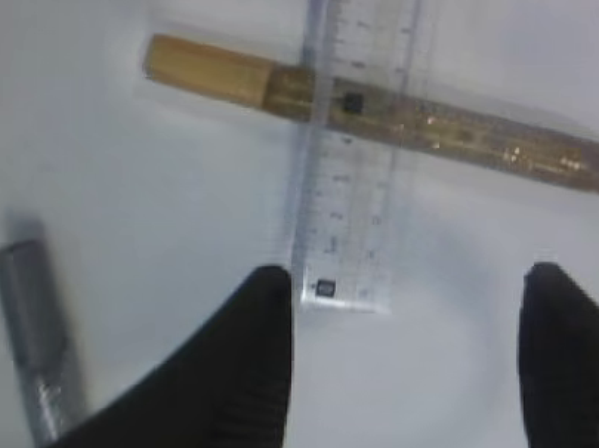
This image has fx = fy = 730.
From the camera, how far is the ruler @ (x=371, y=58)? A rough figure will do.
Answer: 20 cm
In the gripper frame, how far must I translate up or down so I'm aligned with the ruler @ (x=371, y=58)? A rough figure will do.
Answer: 2 cm up
